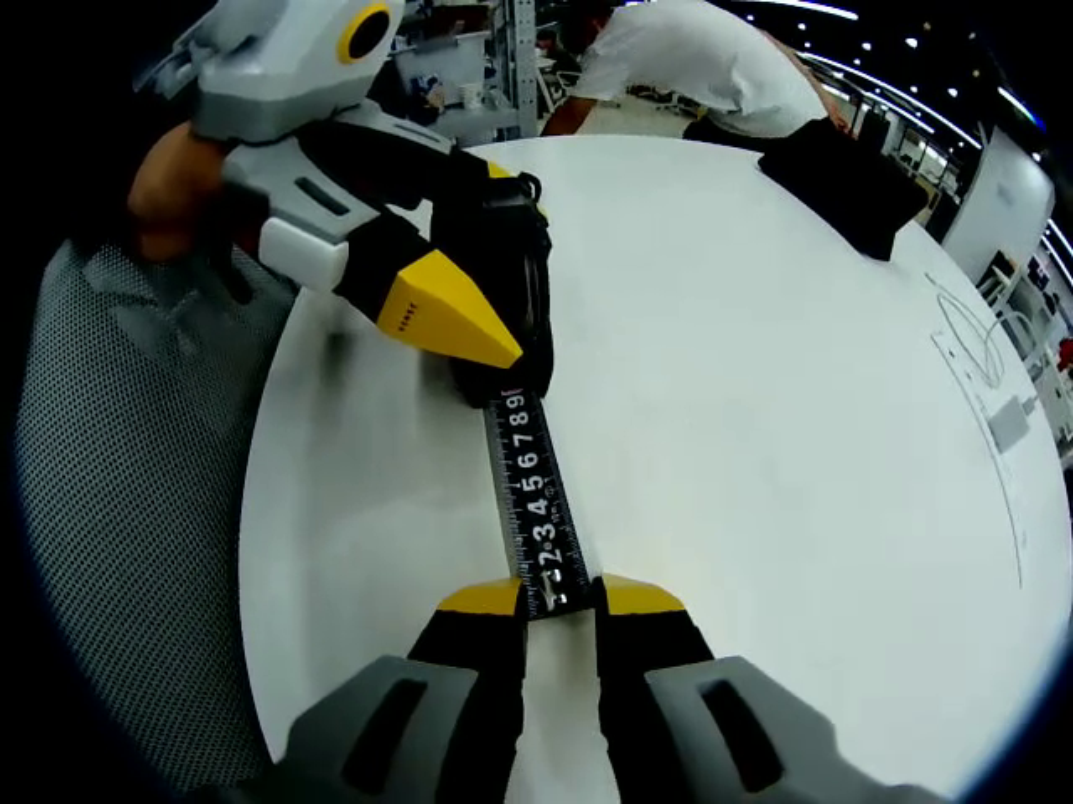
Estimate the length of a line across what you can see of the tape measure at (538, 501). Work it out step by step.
True span ≈ 2.6 cm
Edges: (499, 512), (566, 494)
Apparent span = √((566 − 499)² + (512 − 494)²) = 69 px
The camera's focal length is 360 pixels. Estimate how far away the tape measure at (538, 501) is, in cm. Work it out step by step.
Distance = focal length × true span ÷ apparent span = 360 × 2.6 ÷ 69 = 13.6 cm
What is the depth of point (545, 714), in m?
0.096
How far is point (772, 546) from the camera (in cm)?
12.5
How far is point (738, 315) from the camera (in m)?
0.195
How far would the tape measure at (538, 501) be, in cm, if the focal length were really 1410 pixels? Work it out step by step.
Distance = focal length × true span ÷ apparent span = 1410 × 2.6 ÷ 69 = 53.1 cm
